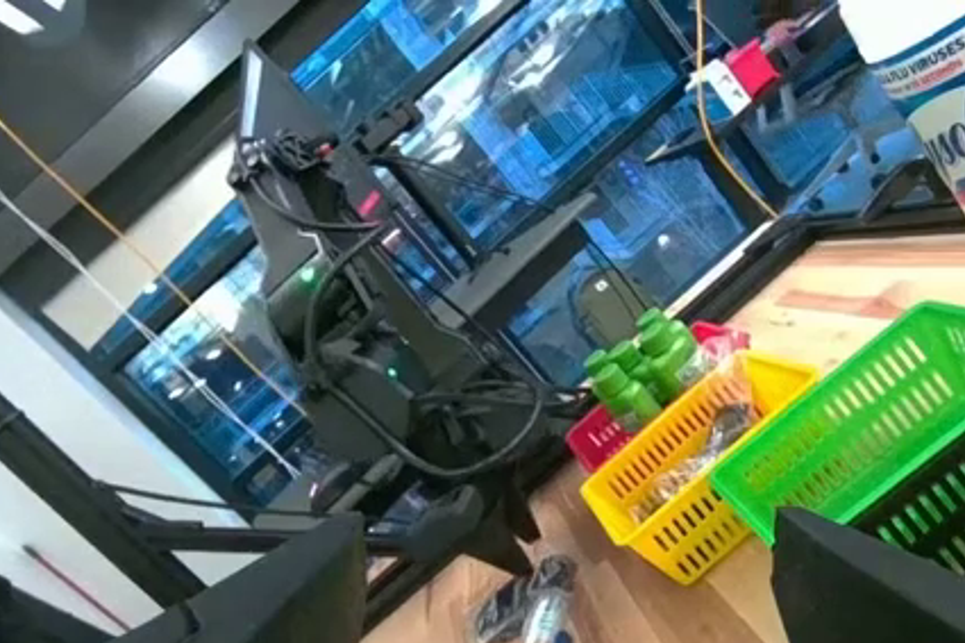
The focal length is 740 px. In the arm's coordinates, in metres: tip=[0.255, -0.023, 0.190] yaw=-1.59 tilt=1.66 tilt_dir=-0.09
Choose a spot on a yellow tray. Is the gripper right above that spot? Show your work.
Yellow tray: pixel (691, 532)
Where the gripper would land: below the picture
Offset right in the picture ≈ -0.015 m
Offset up in the picture ≈ 0.299 m
Picture right, in the arm's axes = (cos(yaw), sin(yaw)) = (cos(-1.59), sin(-1.59)) = (-0.019, -1.000)
Picture up, in the arm's axes = (-sin(yaw), cos(yaw)) = (1.000, -0.019)
Move = offset right * picture right + offset up * picture up = -0.015 * (-0.019, -1.000) + 0.299 * (1.000, -0.019) = (0.299, 0.009) m
Goal = tip + move = (0.255, -0.023) + (0.299, 0.009) = (0.554, -0.014) m
Length of the move = sqrt(0.299^2 + 0.009^2) = 0.299 m
Lined up (within 0.02 m)? 0.299 >= 0.02, so no
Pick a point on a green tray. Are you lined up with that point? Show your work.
Green tray: pixel (947, 362)
Where the gripper would land: below the picture
Offset right in the picture ≈ 0.151 m
Offset up in the picture ≈ 0.290 m
Picture right, in the arm's axes = (cos(yaw), sin(yaw)) = (cos(-1.59), sin(-1.59)) = (-0.019, -1.000)
Picture up, in the arm's axes = (-sin(yaw), cos(yaw)) = (1.000, -0.019)
Move = offset right * picture right + offset up * picture up = 0.151 * (-0.019, -1.000) + 0.290 * (1.000, -0.019) = (0.287, -0.157) m
Goal = tip + move = (0.255, -0.023) + (0.287, -0.157) = (0.542, -0.180) m
Length of the move = sqrt(0.287^2 + (-0.157)^2) = 0.327 m
Lined up (within 0.02 m)? 0.327 >= 0.02, so no
